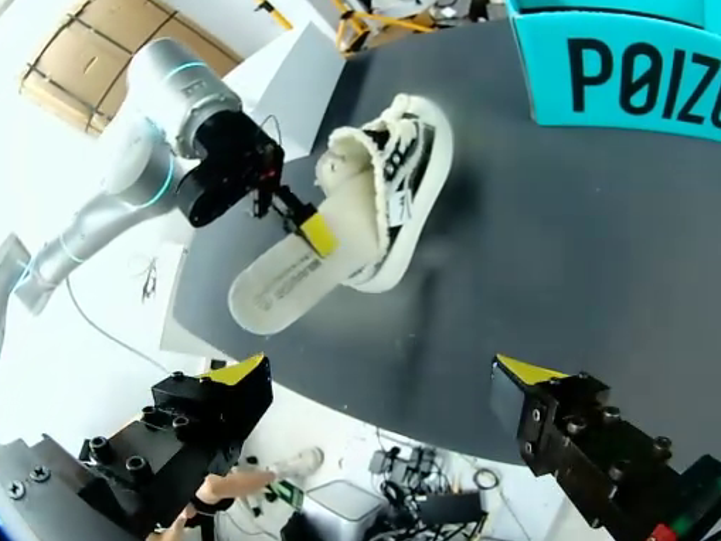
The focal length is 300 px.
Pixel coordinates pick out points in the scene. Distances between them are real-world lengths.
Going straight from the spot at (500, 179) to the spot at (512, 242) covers 8 centimeters.
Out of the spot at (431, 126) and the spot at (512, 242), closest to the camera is the spot at (512, 242).
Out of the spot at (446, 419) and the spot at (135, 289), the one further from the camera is the spot at (135, 289).
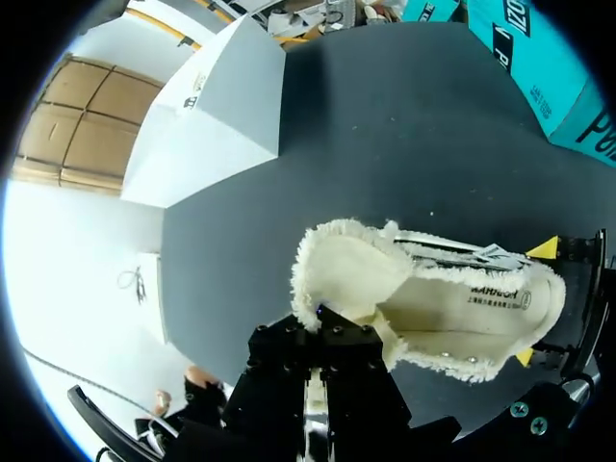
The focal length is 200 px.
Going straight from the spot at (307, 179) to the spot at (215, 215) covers 18 centimeters.
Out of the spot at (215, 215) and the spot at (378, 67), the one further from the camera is the spot at (215, 215).
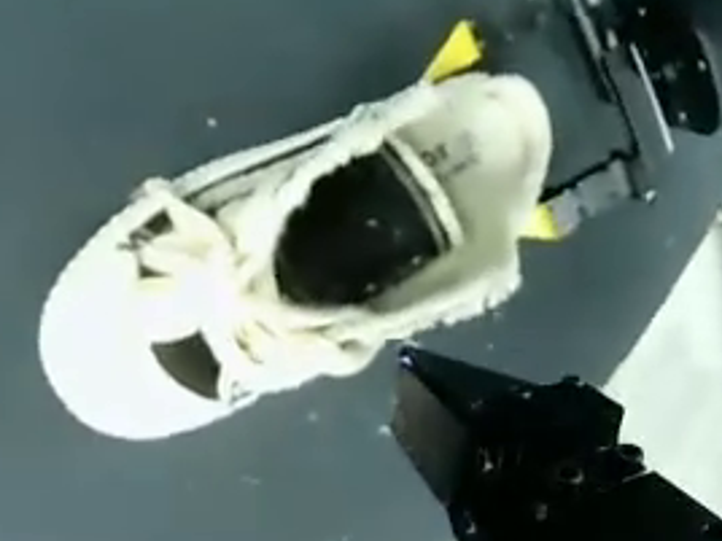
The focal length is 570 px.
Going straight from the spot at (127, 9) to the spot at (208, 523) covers 26 centimeters.
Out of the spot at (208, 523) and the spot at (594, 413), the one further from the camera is the spot at (208, 523).
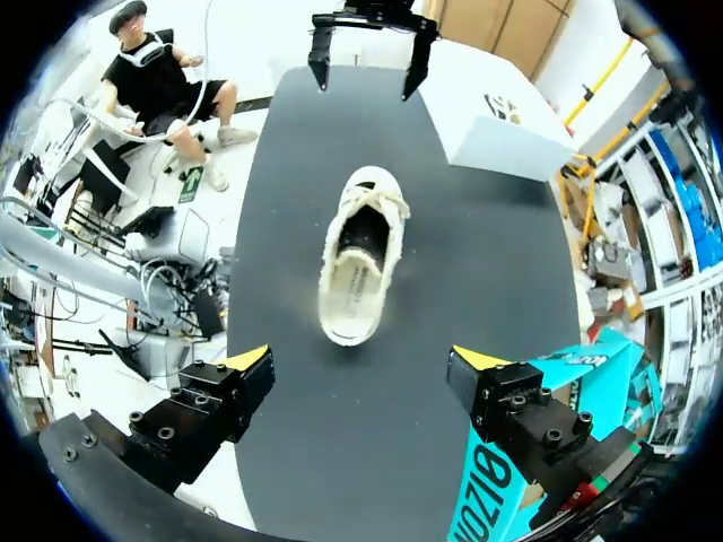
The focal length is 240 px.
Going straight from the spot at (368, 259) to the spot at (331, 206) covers 15 centimeters.
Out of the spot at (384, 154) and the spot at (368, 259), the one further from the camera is the spot at (384, 154).
